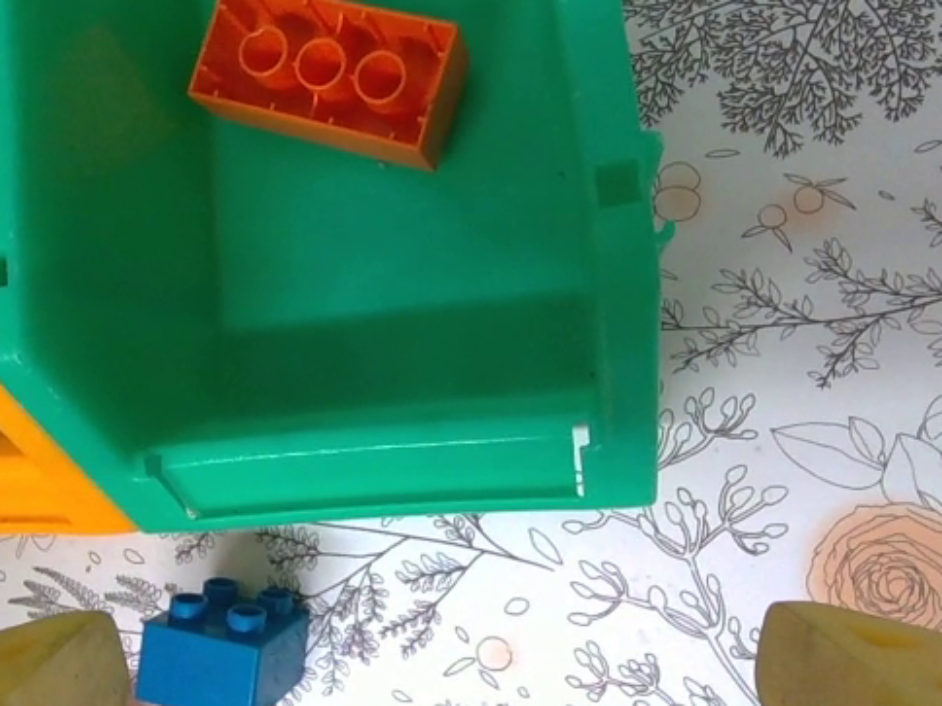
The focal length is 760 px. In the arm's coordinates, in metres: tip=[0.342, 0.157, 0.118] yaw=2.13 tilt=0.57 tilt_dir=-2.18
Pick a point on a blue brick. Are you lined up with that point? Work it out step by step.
Blue brick: at (222, 652)
Going straight down, the gripper lands at: (538, 525)
Gap right in the image ≈ -0.071 m
Gap up in the image ≈ -0.026 m
Image right, in the arm's axes = (cos(yaw), sin(yaw)) = (cos(2.13), sin(2.13)) = (-0.531, 0.848)
Image up, in the arm's axes = (-sin(yaw), cos(yaw)) = (-0.848, -0.531)
Move = gap right × image right + gap up × image up = -0.071 × (-0.531, 0.848) + (-0.026) × (-0.848, -0.531) = (0.060, -0.046) m
Target = tip + move = (0.342, 0.157) + (0.060, -0.046) = (0.402, 0.111) m
Distance to move = √(0.060² + (-0.046)²) = 0.076 m
Lined up (within 0.02 m)? 0.076 ≥ 0.02, so no
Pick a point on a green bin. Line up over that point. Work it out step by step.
Green bin: at (612, 277)
Going straight down, the gripper lands at: (538, 525)
Gap right in the image ≈ 0.022 m
Gap up in the image ≈ 0.049 m
Image right, in the arm's axes = (cos(yaw), sin(yaw)) = (cos(2.13), sin(2.13)) = (-0.531, 0.848)
Image up, in the arm's axes = (-sin(yaw), cos(yaw)) = (-0.848, -0.531)
Move = gap right × image right + gap up × image up = 0.022 × (-0.531, 0.848) + 0.049 × (-0.848, -0.531) = (-0.053, -0.007) m
Target = tip + move = (0.342, 0.157) + (-0.053, -0.007) = (0.289, 0.150) m
Distance to move = √((-0.053)² + (-0.007)²) = 0.053 m
Already lined up (within 0.02 m)? 0.053 ≥ 0.02, so no
